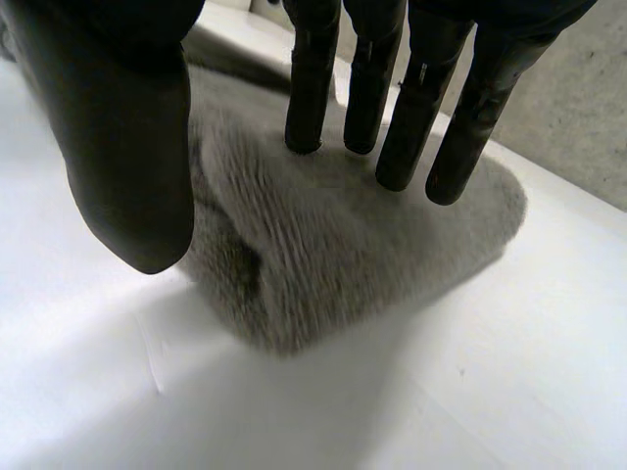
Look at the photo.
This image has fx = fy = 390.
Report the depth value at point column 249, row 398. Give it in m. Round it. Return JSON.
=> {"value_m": 0.12}
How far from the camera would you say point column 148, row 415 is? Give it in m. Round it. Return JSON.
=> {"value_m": 0.11}
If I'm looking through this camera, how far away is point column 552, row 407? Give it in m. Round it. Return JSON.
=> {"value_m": 0.16}
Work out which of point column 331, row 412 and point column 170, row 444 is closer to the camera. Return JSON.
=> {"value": "point column 170, row 444"}
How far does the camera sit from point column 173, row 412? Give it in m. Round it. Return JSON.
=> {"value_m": 0.11}
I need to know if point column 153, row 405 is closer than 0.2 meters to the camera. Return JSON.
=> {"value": true}
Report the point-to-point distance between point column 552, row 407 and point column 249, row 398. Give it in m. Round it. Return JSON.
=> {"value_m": 0.13}
